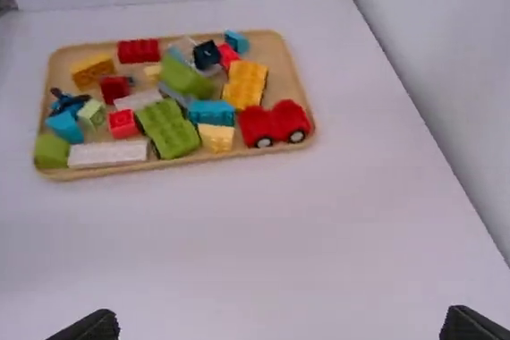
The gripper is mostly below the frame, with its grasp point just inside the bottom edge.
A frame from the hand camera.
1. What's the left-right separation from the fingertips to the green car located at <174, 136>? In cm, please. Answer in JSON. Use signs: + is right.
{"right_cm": -14.2}
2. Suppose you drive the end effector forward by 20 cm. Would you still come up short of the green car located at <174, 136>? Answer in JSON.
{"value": true}
